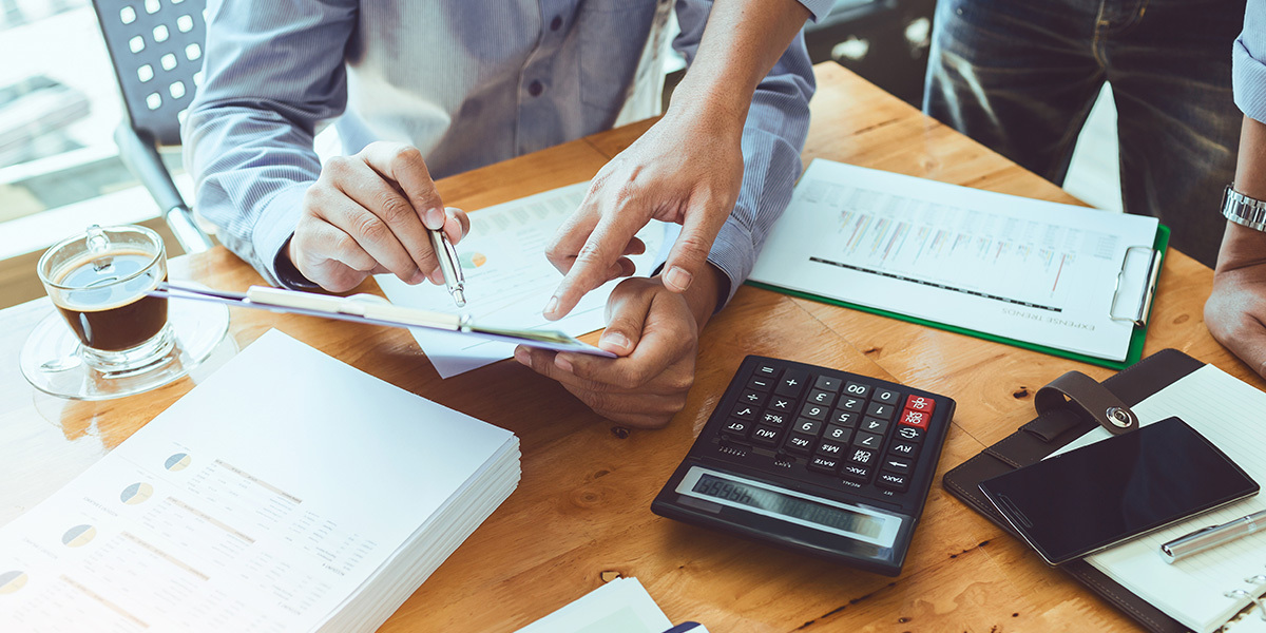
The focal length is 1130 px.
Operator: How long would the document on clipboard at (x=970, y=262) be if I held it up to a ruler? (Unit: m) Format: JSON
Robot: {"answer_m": 0.280}
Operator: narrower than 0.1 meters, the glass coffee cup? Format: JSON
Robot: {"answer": true}
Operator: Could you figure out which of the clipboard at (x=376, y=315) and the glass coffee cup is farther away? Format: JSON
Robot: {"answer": "glass coffee cup"}
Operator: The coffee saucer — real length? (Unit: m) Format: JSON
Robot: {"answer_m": 0.141}
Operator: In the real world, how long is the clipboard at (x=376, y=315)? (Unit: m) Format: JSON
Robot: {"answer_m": 0.248}
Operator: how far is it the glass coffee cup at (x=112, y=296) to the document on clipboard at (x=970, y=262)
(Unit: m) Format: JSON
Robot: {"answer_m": 0.585}
